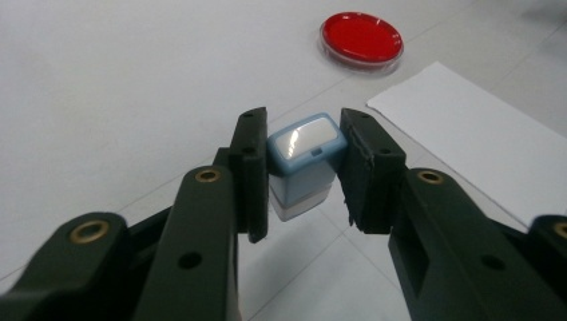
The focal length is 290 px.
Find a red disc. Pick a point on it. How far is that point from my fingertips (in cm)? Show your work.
Where the fingertips would meet: at (296, 148), depth ~ 10.8 cm
Red disc: at (363, 38), depth ~ 27.0 cm
Ahead = object depth - fingertip depth = 27.0 - 10.8 = 16.2 cm
Right of the fingertips ~ 6.9 cm
Down from the fingertips ~ -11.0 cm
Total distance = sqrt(ahead**2 + right**2 + down**2) = sqrt(16.2**2 + 6.9**2 + (-11.0)**2) = 20.8 cm
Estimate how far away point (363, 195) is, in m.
0.09
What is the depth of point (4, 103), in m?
0.20
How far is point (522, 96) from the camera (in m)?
0.26
